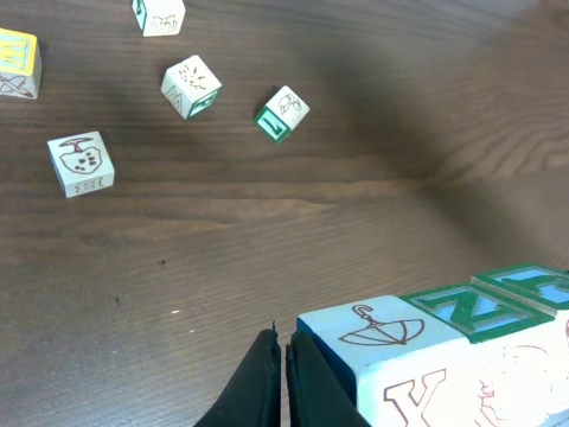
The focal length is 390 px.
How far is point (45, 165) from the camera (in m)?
0.253
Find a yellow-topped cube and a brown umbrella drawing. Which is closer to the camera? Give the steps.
Yellow-topped cube: pixel (7, 55), depth ≈ 23.2 cm
Brown umbrella drawing: pixel (395, 332), depth ≈ 8.9 cm
Depths: 8.9 < 23.2
Answer: brown umbrella drawing
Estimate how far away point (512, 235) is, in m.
0.452
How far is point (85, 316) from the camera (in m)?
0.241
